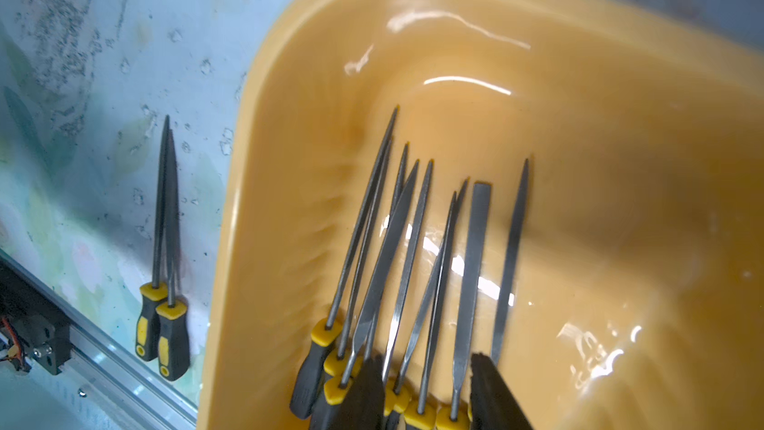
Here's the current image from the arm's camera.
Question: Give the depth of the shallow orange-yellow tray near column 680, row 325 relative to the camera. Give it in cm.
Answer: 11.9 cm

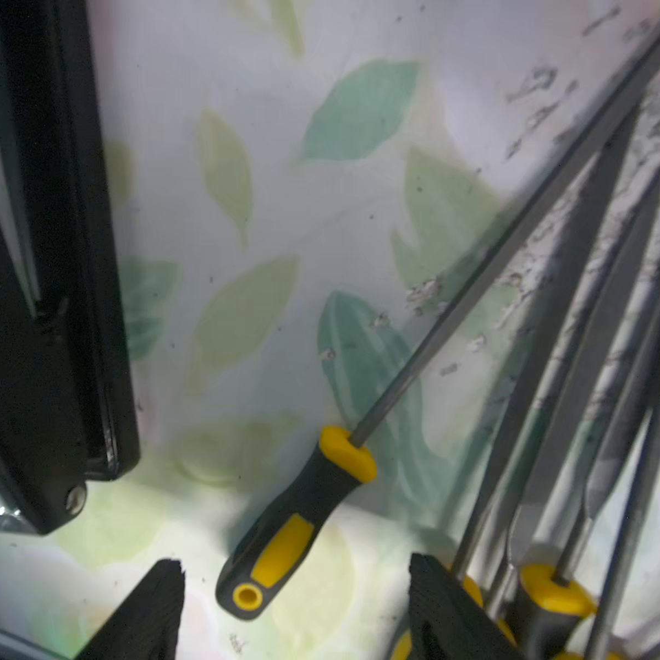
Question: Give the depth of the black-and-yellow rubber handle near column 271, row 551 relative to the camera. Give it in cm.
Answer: 9.9 cm

